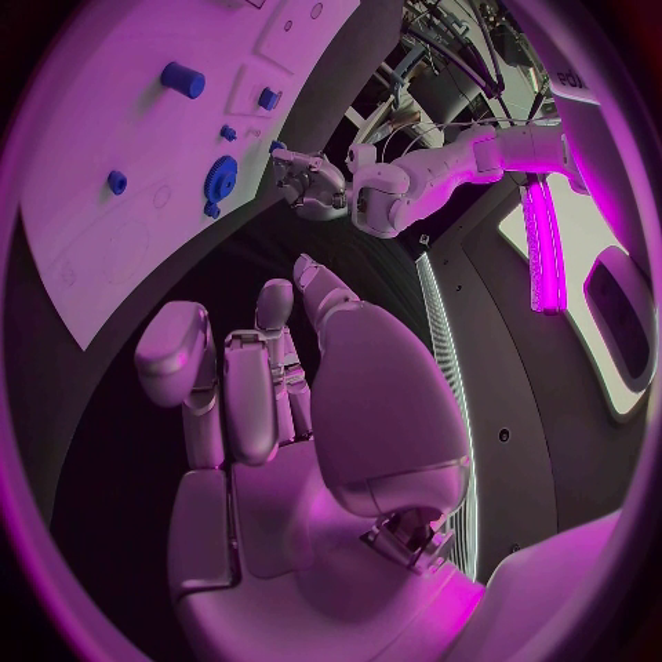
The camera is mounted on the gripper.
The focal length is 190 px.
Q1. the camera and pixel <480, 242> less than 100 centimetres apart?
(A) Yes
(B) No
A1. B

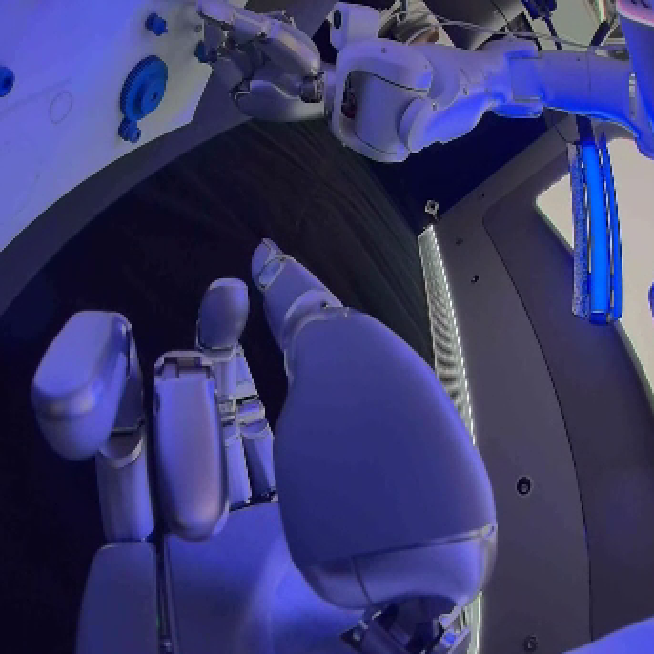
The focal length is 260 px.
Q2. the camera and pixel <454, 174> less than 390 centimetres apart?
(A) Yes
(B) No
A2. A

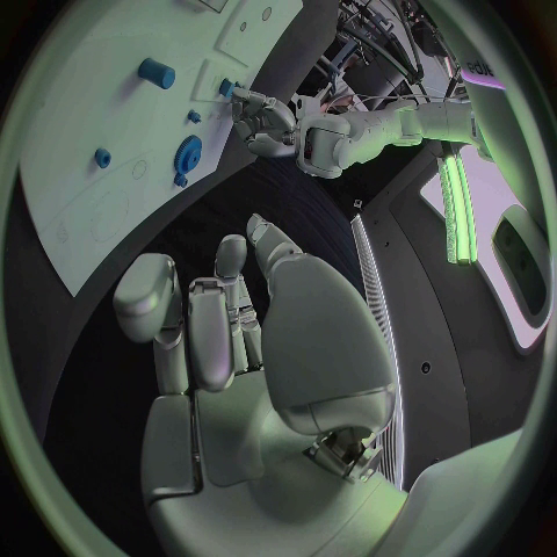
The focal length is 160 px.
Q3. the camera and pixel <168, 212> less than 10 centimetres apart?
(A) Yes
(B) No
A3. B

